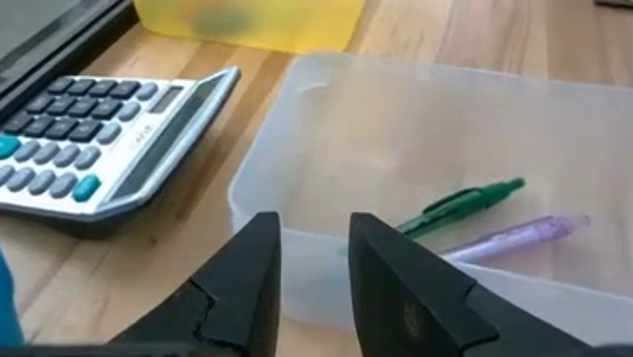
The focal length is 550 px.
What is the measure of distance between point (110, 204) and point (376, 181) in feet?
0.470

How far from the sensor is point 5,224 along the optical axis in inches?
10.89

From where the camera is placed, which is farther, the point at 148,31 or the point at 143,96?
the point at 148,31

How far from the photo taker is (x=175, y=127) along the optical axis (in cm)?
29.3

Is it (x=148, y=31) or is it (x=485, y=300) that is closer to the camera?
(x=485, y=300)

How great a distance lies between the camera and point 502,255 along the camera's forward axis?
27.1 cm

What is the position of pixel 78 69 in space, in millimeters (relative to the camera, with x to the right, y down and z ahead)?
(-173, -79, 380)

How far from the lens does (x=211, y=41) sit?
41.2 centimetres

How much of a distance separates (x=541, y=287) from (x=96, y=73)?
1.058 ft

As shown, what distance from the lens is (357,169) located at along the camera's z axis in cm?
31.6

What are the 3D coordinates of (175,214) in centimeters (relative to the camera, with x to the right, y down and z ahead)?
(-7.5, 1.9, 28.8)

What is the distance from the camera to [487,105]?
0.933ft

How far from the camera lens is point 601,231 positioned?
0.939 feet

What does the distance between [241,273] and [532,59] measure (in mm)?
382

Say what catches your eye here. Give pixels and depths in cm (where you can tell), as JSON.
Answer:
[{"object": "clear bin", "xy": [606, 167]}, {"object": "calculator", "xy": [95, 142], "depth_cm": 29.5}, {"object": "purple pen", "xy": [505, 238], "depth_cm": 27.0}, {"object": "green pen", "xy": [457, 204], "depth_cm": 28.2}]

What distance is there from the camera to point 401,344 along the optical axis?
0.077 m

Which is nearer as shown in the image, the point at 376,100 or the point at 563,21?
the point at 376,100

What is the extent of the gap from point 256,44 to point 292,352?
247 mm
